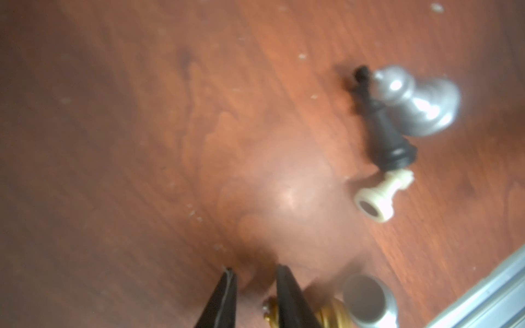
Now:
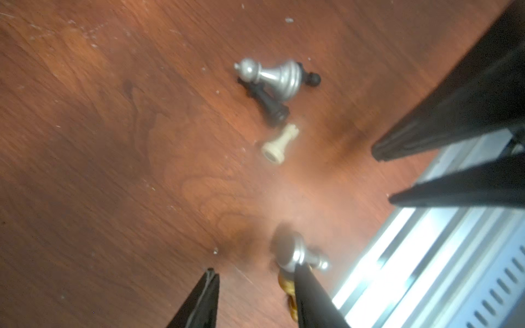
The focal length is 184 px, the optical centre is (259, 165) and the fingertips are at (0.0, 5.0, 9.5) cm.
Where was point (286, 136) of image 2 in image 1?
[396, 184]
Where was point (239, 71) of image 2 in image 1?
[378, 83]
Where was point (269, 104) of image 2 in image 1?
[389, 136]
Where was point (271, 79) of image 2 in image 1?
[415, 106]
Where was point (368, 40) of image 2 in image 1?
out of view
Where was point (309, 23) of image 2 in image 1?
[462, 22]
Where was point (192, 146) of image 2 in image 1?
[263, 170]
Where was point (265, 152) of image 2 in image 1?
[361, 201]
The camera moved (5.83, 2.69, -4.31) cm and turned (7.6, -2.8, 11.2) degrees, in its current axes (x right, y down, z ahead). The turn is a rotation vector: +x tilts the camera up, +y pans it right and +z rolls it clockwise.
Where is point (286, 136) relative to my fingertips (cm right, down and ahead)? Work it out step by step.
Match in image 1: (396, 184)
Lens distortion: small
Corrected for the turn = (396, 184) rotated by (-7.6, 2.8, -11.2) degrees = (416, 181)
Shift in x = 416 - 286 = 130 px
Pixels from centre = 416 - 259 = 157 px
Depth = (focal length × move right - pixels from centre × move ahead) / shift = (184 × 5.83 - 157 × (-4.31)) / 130 = (1072.72 - (-676.67)) / 130 = 1749.39 / 130 = 13.5 cm
Right of the camera = (x - centre x) × depth / focal length = (286 - 259) × 13.5 / 184 = 2.0 cm
Down from the camera = (y - centre y) × depth / focal length = (136 - 165) × 13.5 / 184 = -2.1 cm
From the fingertips = (right, down, depth) - fingertips = (2.0, -2.1, 13.5) - (0.0, 5.0, 9.5) = (2.0, -7.1, 4.0) cm
If I closed now, would that point be between the fingertips? no
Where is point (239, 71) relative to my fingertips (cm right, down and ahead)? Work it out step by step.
Match in image 1: (378, 83)
Lens distortion: small
Corrected for the turn = (378, 83) rotated by (-7.6, 2.8, -11.2) degrees = (368, 87)
Shift in x = 368 - 239 = 129 px
Pixels from centre = 368 - 259 = 109 px
Depth = (focal length × move right - pixels from centre × move ahead) / shift = (184 × 5.83 - 109 × (-4.31)) / 129 = (1072.72 - (-469.79)) / 129 = 1542.51 / 129 = 12.0 cm
Right of the camera ≈ -1.3 cm
Down from the camera ≈ -5.8 cm
From the fingertips = (right, down, depth) - fingertips = (-1.3, -5.8, 12.0) - (0.0, 5.0, 9.5) = (-1.3, -10.8, 2.5) cm
If I closed now, would that point be between the fingertips? no
